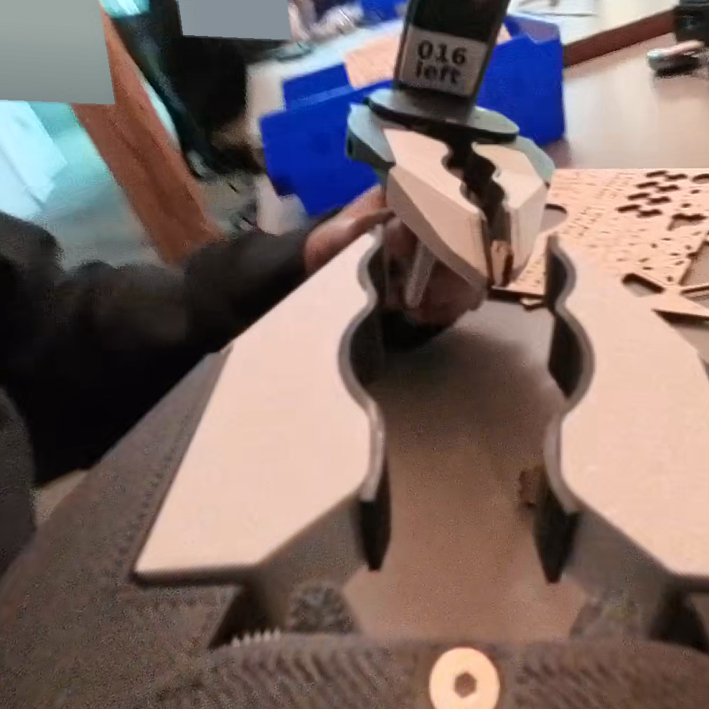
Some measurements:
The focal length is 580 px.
How far apart, point to point, are the surface at 435,345 and the surface at 480,351, in centimeters? Answer: About 2.9 centimeters, straight-line.
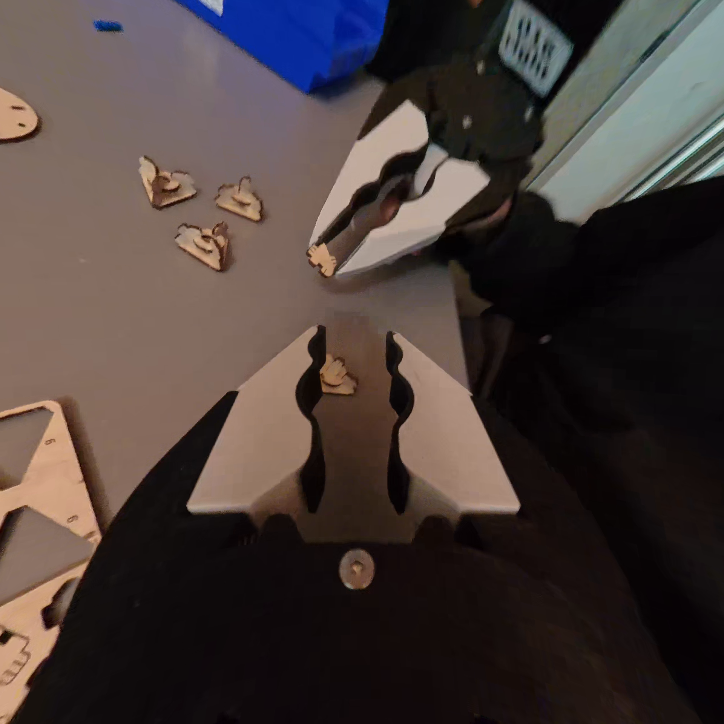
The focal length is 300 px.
How far apart, point to point, are the surface at 231,301 and the surface at 417,688, in centimeters? Answer: About 18.6 centimeters, straight-line.
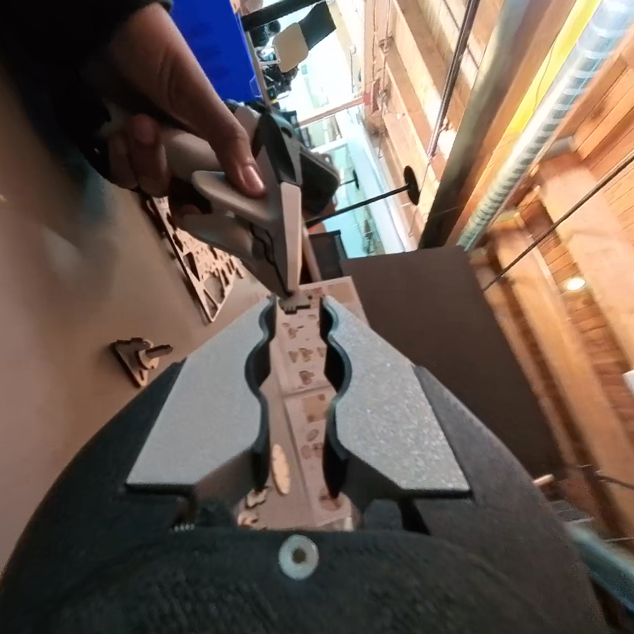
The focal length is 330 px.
How far apart, point to point, are the surface at 547,109 and the surface at 197,445, in centimeters? Answer: About 332.3 centimeters, straight-line.
